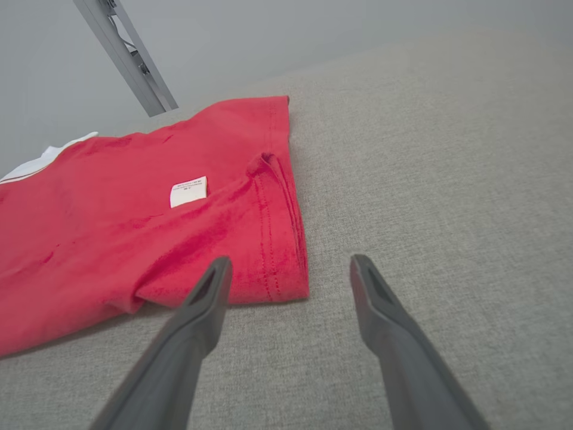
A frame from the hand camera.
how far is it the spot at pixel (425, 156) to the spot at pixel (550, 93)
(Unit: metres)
About 0.106 metres

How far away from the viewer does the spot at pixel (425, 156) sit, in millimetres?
About 181 millimetres

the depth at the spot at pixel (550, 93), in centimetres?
About 19.7 centimetres

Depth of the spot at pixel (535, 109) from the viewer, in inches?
About 7.4 inches

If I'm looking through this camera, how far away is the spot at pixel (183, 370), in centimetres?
About 6.3 centimetres

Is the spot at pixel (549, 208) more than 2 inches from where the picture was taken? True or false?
True

